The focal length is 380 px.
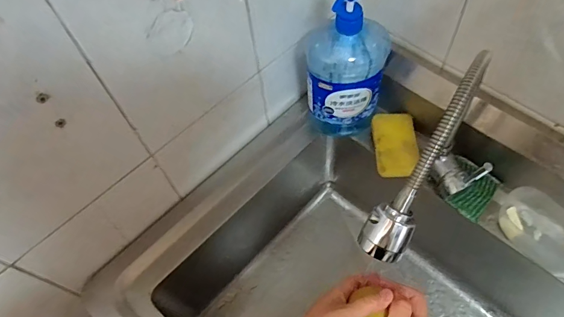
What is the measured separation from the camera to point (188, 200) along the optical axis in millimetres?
623

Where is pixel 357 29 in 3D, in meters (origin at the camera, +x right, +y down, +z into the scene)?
(0.103, -0.171, 0.519)

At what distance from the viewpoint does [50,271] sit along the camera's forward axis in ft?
1.65

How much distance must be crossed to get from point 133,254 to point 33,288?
12.5 centimetres

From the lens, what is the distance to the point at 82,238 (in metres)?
0.52

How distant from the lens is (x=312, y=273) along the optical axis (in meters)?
0.79

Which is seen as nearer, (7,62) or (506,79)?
(7,62)

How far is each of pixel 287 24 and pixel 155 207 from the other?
0.34m

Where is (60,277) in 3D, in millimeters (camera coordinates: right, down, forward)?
(-289, 158, 520)

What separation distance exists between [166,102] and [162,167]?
0.10 metres

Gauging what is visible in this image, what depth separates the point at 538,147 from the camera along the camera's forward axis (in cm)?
70.2

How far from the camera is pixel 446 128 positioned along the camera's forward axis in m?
0.34

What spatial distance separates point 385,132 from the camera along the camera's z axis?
0.64m

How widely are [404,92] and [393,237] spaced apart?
0.34 m

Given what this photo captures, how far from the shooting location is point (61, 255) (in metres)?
0.51

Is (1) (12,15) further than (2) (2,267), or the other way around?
(2) (2,267)

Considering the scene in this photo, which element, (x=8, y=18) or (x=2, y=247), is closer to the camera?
(x=8, y=18)

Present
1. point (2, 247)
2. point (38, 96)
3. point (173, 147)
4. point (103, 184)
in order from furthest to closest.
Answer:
point (173, 147) → point (103, 184) → point (2, 247) → point (38, 96)

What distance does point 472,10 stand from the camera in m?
0.50

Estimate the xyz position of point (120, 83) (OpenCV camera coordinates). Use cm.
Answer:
(-17.0, -7.9, 43.2)

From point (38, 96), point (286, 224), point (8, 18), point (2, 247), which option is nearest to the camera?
point (8, 18)

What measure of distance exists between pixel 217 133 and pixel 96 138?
7.40 inches

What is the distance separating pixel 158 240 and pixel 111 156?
171 mm
